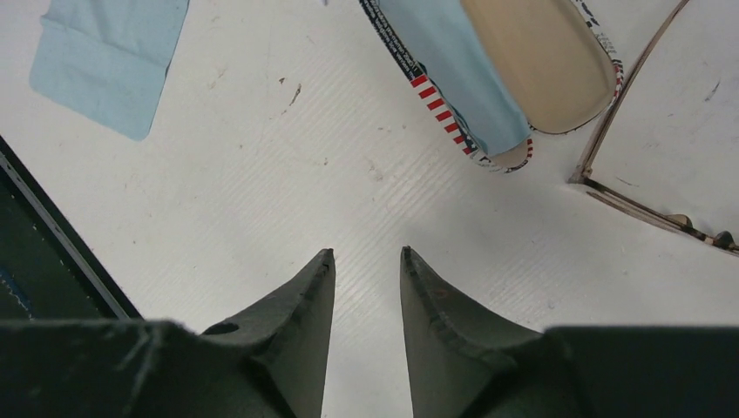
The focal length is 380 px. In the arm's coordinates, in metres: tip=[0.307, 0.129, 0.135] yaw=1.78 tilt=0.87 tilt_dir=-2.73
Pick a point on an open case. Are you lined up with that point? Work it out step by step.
Open case: at (667, 113)
Spot straight below the gripper: (409, 232)
Error right in the image ~ 0.157 m
Error up in the image ~ 0.074 m
Image right, in the arm's axes = (cos(yaw), sin(yaw)) = (cos(1.78), sin(1.78)) = (-0.208, 0.978)
Image up, in the arm's axes = (-sin(yaw), cos(yaw)) = (-0.978, -0.208)
Move = error right * image right + error up * image up = 0.157 * (-0.208, 0.978) + 0.074 * (-0.978, -0.208) = (-0.105, 0.138) m
Goal = tip + move = (0.307, 0.129) + (-0.105, 0.138) = (0.202, 0.267) m
Distance to move = sqrt((-0.105)**2 + 0.138**2) = 0.173 m
Lined up (within 0.02 m)? 0.173 >= 0.02, so no
